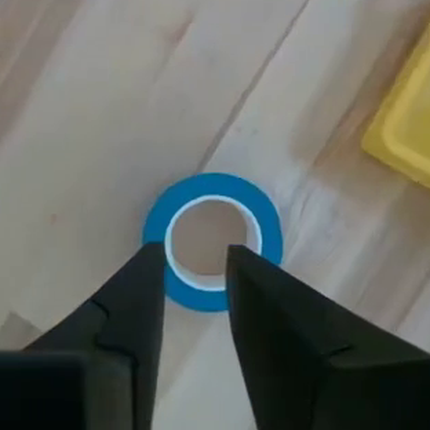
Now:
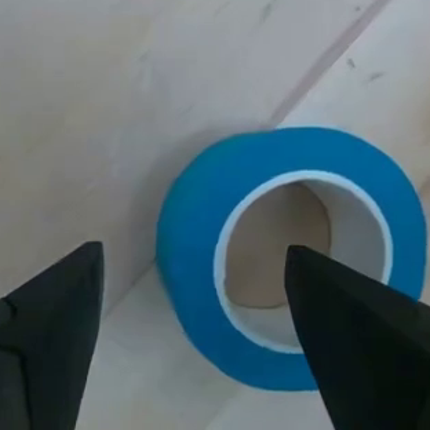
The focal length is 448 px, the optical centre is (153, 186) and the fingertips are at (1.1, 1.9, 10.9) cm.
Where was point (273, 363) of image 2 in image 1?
[196, 295]
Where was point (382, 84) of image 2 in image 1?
[259, 136]
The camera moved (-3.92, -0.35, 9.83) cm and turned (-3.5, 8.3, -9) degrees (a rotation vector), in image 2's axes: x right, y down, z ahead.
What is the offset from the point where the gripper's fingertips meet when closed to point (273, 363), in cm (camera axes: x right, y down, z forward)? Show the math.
Same point in image 1: (196, 295)
Lens distortion: small
With the camera's turn undone = (196, 295) rotated by (3.5, -8.3, 9) degrees = (116, 267)
Shift in x = 116 - 273 = -157 px
Pixels from centre = 116 - 153 = -37 px
Depth = (focal length * move right - pixels from centre * move ahead) / shift = (448 * (-3.92) - (-37) * 9.83) / (-157) = (-1756.16 - (-363.71)) / (-157) = -1392.45 / (-157) = 8.9 cm
Right of the camera = (x - centre x) * depth / focal length = (273 - 153) * 8.9 / 448 = 2.4 cm
Down from the camera = (y - centre y) * depth / focal length = (363 - 186) * 8.9 / 448 = 3.5 cm
From the fingertips = (right, down, depth) - fingertips = (2.4, 3.5, 8.9) - (1.1, 1.9, 10.9) = (1.3, 1.6, -2.0) cm
Between the fingers? yes
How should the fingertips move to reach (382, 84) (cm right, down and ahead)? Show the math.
Same point in image 1: (259, 136)
Lens distortion: small
With the camera's turn undone = (259, 136) rotated by (3.5, -8.3, 9) degrees = (202, 122)
Shift in x = 202 - 382 = -180 px
Pixels from centre = 202 - 153 = 49 px
Depth = (focal length * move right - pixels from centre * move ahead) / shift = (448 * (-3.92) - 49 * 9.83) / (-180) = (-1756.16 - 481.67) / (-180) = -2237.83 / (-180) = 12.4 cm
Right of the camera = (x - centre x) * depth / focal length = (382 - 153) * 12.4 / 448 = 6.3 cm
Down from the camera = (y - centre y) * depth / focal length = (84 - 186) * 12.4 / 448 = -2.8 cm
From the fingertips = (right, down, depth) - fingertips = (6.3, -2.8, 12.4) - (1.1, 1.9, 10.9) = (5.2, -4.7, 1.5) cm
Between the fingers? no
